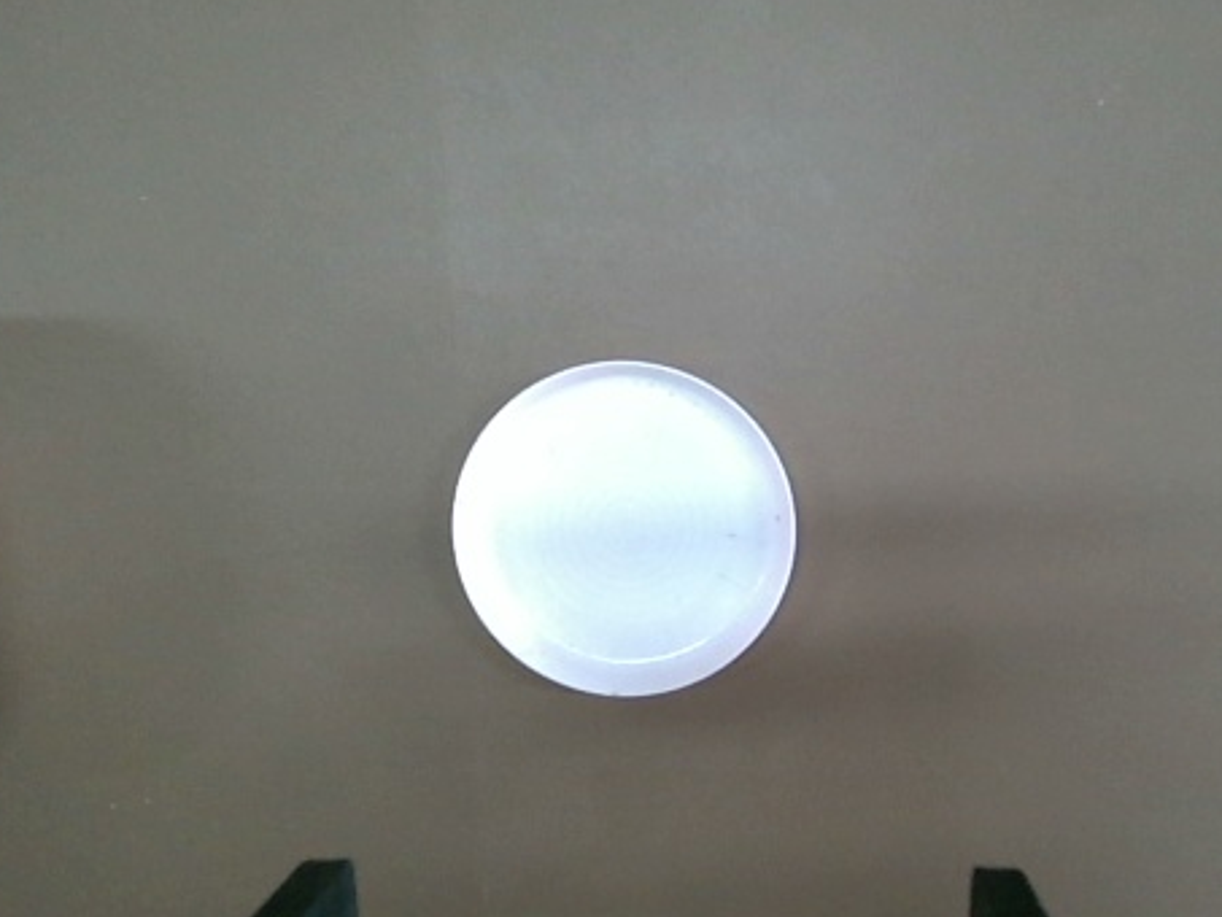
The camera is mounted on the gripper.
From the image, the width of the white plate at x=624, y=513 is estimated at 18.5 cm.
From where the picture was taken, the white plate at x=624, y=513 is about 57.9 cm away.
